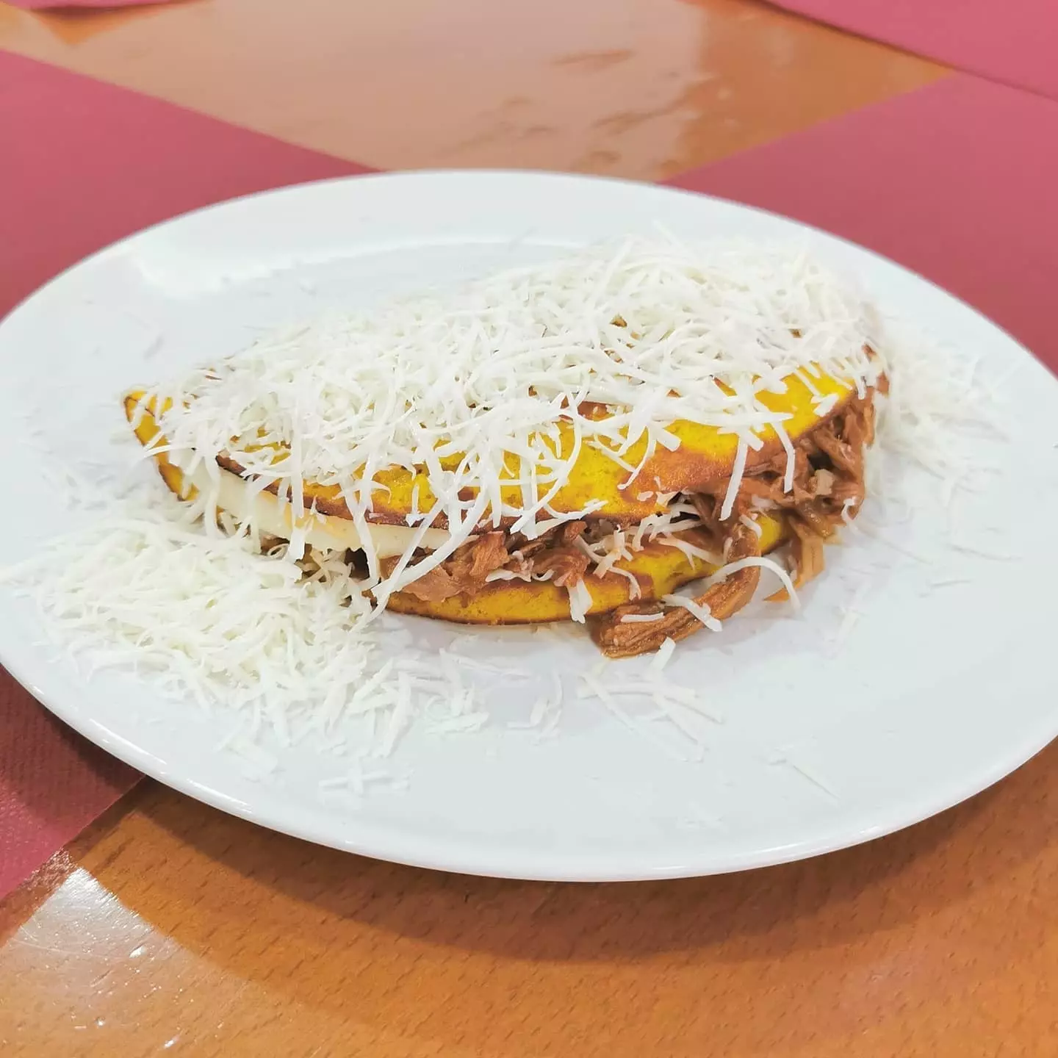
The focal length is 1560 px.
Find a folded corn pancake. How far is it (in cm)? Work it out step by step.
Position in the image: (548, 435)
Endpoints: (162, 461), (871, 414)
Size in the image = sqrt((871 - 162)^2 + (461 - 414)^2) = 711 px
Real size ≈ 16.1 cm
Distance from the camera = focal length * real size / size in the image = 1560 * 16.1 / 711 = 35.3 cm
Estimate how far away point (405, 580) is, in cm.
33.9
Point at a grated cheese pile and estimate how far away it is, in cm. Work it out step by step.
Position in the image: (524, 381)
Endpoints: (170, 450), (862, 312)
Size in the image = sqrt((862 - 170)^2 + (450 - 312)^2) = 706 px
Real size ≈ 16.1 cm
Distance from the camera = focal length * real size / size in the image = 1560 * 16.1 / 706 = 35.6 cm
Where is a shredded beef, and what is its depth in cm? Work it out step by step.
Position in the image: (677, 616)
Endpoints: (603, 652), (760, 552)
Size in the image = sqrt((760 - 603)^2 + (652 - 552)^2) = 186 px
Real size ≈ 4.2 cm
Distance from the camera = focal length * real size / size in the image = 1560 * 4.2 / 186 = 35.2 cm
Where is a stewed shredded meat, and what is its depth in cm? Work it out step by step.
Position in the image: (726, 538)
Endpoints: (408, 593), (861, 483)
Size in the image = sqrt((861 - 408)^2 + (593 - 483)^2) = 466 px
Real size ≈ 10.8 cm
Distance from the camera = focal length * real size / size in the image = 1560 * 10.8 / 466 = 36.2 cm
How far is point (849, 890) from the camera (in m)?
0.31
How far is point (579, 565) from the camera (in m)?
0.35
